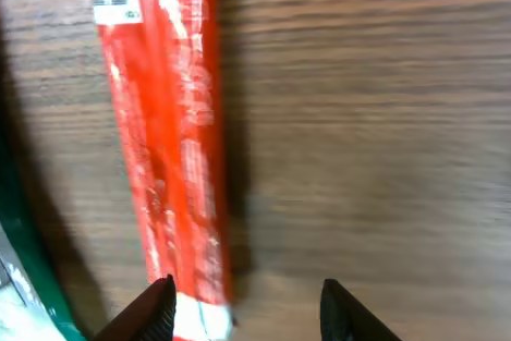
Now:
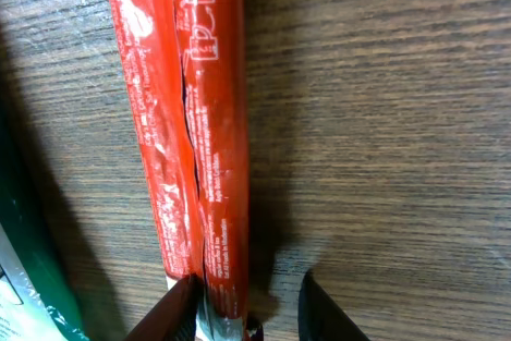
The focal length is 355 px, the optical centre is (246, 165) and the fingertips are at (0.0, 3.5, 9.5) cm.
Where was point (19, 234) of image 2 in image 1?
[22, 247]
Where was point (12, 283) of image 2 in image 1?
[17, 289]
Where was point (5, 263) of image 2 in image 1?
[12, 272]
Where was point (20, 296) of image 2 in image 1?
[23, 299]
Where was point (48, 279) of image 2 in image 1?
[44, 283]
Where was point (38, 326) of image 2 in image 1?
[36, 322]
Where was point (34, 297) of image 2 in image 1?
[35, 299]
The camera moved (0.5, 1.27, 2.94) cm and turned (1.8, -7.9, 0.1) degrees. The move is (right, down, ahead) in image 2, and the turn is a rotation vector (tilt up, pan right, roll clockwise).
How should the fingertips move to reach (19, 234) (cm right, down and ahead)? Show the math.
Same point in image 1: (22, 247)
Lens distortion: small
With the camera's turn undone = (22, 247) rotated by (-1.8, 7.9, -0.1) degrees = (84, 253)
Parallax in x = 84 - 19 = 65 px
Pixels from centre = 84 - 246 = -162 px
Depth = (focal length × move right - pixels from centre × move ahead) / parallax = (355 × 0.5 - (-162) × 2.94) / 65 = (177.5 - (-476.28)) / 65 = 653.78 / 65 = 10.1 cm
Right of the camera = (x - centre x) × depth / focal length = (19 - 246) × 10.1 / 355 = -6.5 cm
Down from the camera = (y - centre y) × depth / focal length = (234 - 165) × 10.1 / 355 = 2.0 cm
Offset = (right, down, depth) - fingertips = (-6.5, 2.0, 10.1) - (0.0, 3.5, 9.5) = (-6.5, -1.5, 0.6) cm
Would the fingertips close on that exact spot? no
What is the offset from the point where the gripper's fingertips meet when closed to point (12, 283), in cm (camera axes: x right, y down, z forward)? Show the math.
Same point in image 1: (17, 289)
Lens distortion: small
With the camera's turn undone = (17, 289) rotated by (-1.8, 7.9, -0.1) degrees = (79, 292)
Parallax in x = 79 - 12 = 67 px
Pixels from centre = 79 - 246 = -167 px
Depth = (focal length × move right - pixels from centre × move ahead) / parallax = (355 × 0.5 - (-167) × 2.94) / 67 = (177.5 - (-490.98)) / 67 = 668.48 / 67 = 10.0 cm
Right of the camera = (x - centre x) × depth / focal length = (12 - 246) × 10.0 / 355 = -6.6 cm
Down from the camera = (y - centre y) × depth / focal length = (283 - 165) × 10.0 / 355 = 3.3 cm
Offset = (right, down, depth) - fingertips = (-6.6, 3.3, 10.0) - (0.0, 3.5, 9.5) = (-6.6, -0.2, 0.5) cm
Would the fingertips close on that exact spot? no
